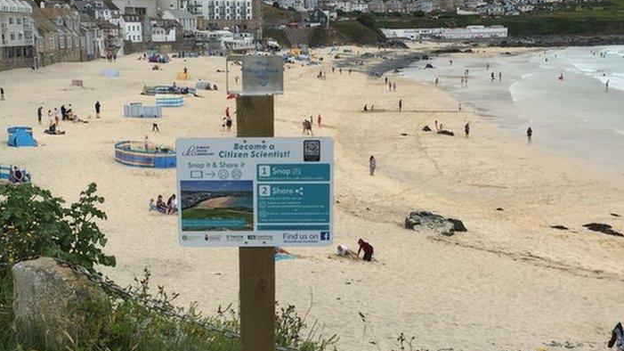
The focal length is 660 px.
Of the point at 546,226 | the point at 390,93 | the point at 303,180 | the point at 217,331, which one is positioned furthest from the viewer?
the point at 390,93

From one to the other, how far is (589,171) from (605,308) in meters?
14.8

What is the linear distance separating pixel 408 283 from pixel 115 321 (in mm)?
10405

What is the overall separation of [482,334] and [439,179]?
47.2ft

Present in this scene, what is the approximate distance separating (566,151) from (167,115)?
22085 mm

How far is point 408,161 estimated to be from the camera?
28.9m

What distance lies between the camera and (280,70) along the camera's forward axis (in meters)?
3.50

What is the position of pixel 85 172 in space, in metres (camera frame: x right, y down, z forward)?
(-8.01, -0.12, 23.50)

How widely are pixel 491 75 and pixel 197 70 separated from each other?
30.9m

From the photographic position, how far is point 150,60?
251 feet

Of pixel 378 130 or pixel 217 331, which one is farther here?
pixel 378 130

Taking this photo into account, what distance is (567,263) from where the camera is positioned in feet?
53.8

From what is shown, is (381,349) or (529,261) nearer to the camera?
(381,349)

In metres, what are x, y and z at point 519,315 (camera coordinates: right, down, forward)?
(3.99, 2.69, 12.80)

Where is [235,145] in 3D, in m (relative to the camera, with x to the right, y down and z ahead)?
(-0.40, -0.16, 3.47)

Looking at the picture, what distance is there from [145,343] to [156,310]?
87cm

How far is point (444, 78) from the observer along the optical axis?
68745 mm

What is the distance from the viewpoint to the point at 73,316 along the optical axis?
4.54 m

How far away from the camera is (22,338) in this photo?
180 inches

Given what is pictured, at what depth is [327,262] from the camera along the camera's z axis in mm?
15529

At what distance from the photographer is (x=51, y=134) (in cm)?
3034

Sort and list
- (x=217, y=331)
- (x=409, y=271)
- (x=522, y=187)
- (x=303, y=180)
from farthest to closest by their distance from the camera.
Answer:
(x=522, y=187), (x=409, y=271), (x=217, y=331), (x=303, y=180)
